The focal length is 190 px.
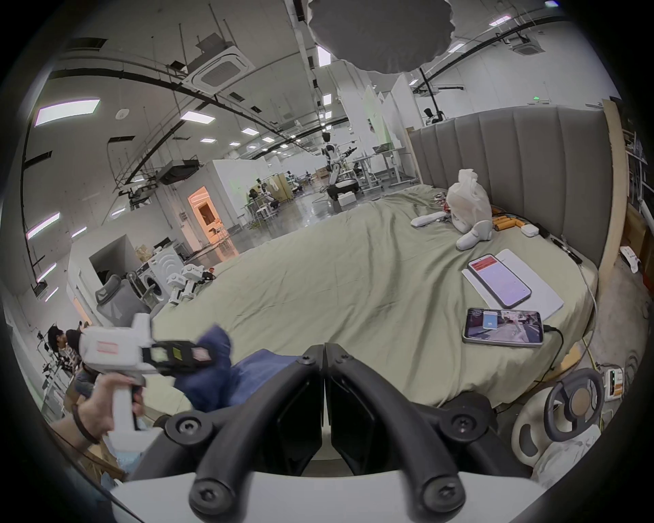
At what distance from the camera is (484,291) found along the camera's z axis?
0.302 meters

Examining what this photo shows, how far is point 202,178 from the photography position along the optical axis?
19.817 feet

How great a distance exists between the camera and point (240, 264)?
110.1 cm

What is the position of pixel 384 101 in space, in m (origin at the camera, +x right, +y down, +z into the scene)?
(1.133, -3.214, 2.889)

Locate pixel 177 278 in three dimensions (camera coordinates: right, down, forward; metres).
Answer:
(-0.980, 0.107, 1.021)

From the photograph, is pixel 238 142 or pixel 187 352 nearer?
pixel 187 352

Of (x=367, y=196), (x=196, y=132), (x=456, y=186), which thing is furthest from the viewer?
(x=196, y=132)

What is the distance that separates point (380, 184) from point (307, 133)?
172.43 inches

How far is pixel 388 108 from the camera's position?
9.502 ft

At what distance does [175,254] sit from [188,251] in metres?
5.085

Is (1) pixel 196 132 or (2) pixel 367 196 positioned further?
(1) pixel 196 132

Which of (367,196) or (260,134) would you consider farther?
(260,134)

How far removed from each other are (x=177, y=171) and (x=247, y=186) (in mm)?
2933

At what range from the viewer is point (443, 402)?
186mm

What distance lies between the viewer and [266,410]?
0.052m

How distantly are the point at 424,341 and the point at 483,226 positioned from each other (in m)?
0.372

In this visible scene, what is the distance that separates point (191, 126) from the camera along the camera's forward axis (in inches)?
185.12

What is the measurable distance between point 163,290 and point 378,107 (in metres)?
4.934

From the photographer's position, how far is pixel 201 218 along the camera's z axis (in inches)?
262.28

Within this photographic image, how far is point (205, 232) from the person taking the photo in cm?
674.6

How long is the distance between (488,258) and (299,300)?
0.511 m

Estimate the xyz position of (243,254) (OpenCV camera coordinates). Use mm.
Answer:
(-590, -50, 1275)

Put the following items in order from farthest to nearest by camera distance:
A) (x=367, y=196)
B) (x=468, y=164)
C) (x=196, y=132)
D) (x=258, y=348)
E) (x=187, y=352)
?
(x=196, y=132), (x=367, y=196), (x=468, y=164), (x=258, y=348), (x=187, y=352)
